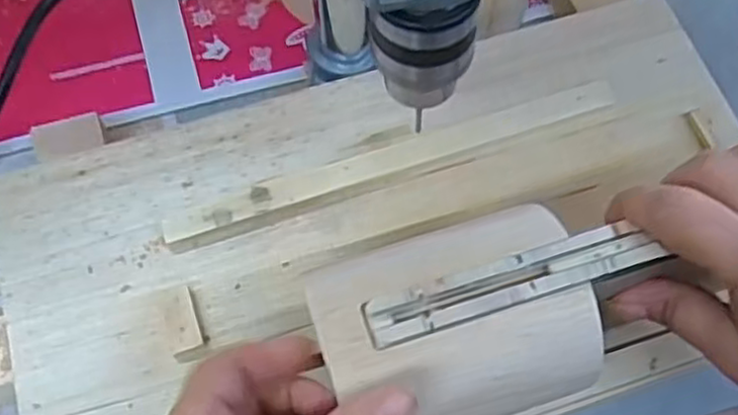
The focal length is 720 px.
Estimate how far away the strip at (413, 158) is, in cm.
37.6
